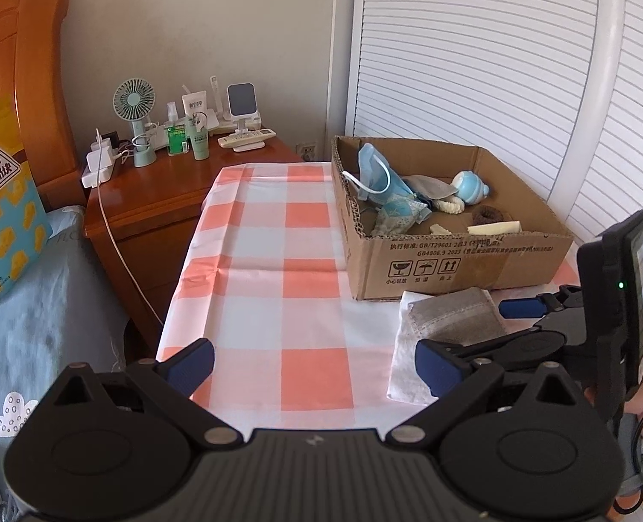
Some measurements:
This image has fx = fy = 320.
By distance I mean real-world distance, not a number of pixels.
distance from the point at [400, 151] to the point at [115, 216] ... 51.3 cm
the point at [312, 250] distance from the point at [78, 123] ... 82.1 cm
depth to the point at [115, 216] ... 50.2 cm
